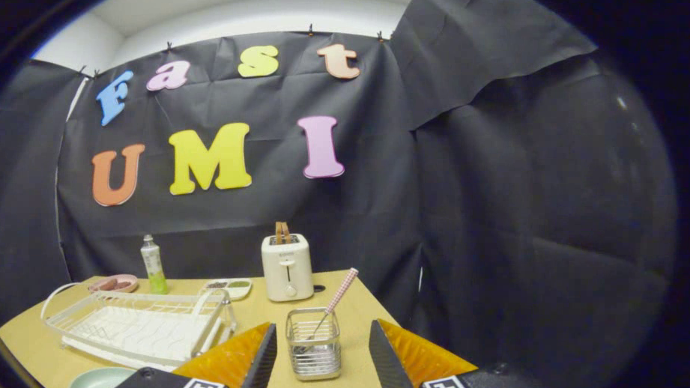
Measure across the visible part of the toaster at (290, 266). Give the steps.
Physical size ≈ 12.4 cm
Opposite edges: (263, 270), (310, 264)
Size in the image = √((310 - 263)² + (270 - 264)²) = 47 px
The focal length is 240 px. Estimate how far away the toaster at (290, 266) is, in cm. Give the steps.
Depth = focal length · physical size / size in the image = 240 · 12.4 / 47 = 63.3 cm
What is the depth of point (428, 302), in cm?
100.6
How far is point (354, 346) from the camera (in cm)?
36.2
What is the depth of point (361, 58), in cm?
93.3
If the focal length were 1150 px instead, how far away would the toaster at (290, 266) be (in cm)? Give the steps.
Depth = focal length · physical size / size in the image = 1150 · 12.4 / 47 = 303.4 cm
